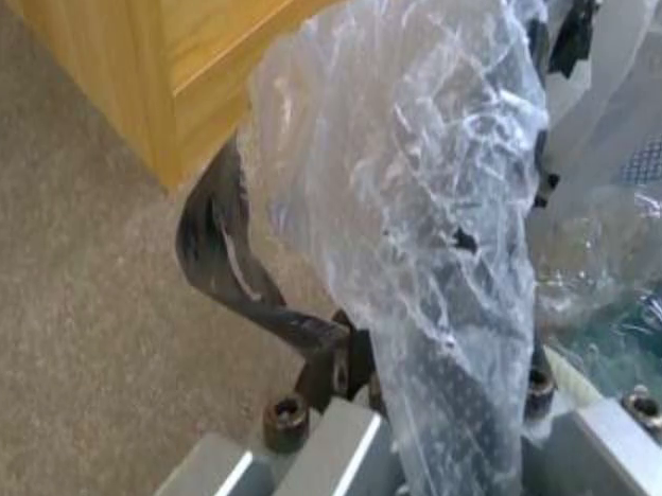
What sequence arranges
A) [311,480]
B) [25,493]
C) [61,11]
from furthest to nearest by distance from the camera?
[61,11] → [25,493] → [311,480]

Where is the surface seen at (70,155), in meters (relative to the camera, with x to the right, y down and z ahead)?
(-0.241, -0.065, 0.506)

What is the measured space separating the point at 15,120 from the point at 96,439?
0.252 metres

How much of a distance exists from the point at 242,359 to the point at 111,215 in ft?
0.517

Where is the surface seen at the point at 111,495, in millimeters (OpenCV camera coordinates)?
(-162, 139, 398)

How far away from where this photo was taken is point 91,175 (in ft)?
1.643

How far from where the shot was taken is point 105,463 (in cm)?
40.6

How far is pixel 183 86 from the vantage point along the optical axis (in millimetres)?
449

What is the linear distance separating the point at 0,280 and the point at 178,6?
22.6 centimetres

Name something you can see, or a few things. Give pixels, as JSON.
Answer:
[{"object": "crinkled plastic liner", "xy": [422, 143]}]

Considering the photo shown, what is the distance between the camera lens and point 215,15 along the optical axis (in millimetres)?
446

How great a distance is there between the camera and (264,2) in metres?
0.495

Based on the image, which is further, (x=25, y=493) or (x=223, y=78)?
(x=223, y=78)

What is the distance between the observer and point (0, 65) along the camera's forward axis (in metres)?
0.534

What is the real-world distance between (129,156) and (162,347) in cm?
15.4

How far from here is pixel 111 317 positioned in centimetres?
45.1

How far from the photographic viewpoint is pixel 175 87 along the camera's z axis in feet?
1.470
